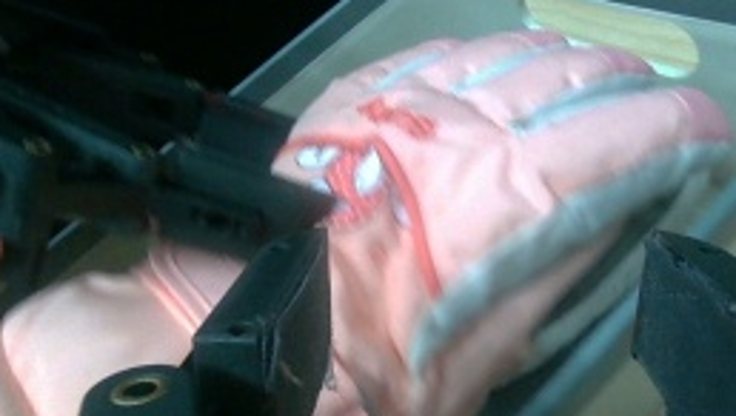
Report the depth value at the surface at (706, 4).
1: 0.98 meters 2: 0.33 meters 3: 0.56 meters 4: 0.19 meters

4

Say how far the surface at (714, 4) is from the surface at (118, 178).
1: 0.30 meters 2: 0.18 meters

2

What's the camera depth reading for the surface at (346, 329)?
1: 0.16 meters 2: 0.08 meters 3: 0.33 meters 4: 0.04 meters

1

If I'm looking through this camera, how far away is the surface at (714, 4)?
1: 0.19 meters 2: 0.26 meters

1

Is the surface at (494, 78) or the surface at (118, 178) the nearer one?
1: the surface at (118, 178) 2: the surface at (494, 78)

1

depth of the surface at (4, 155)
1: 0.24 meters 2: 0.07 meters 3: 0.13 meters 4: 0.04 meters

3

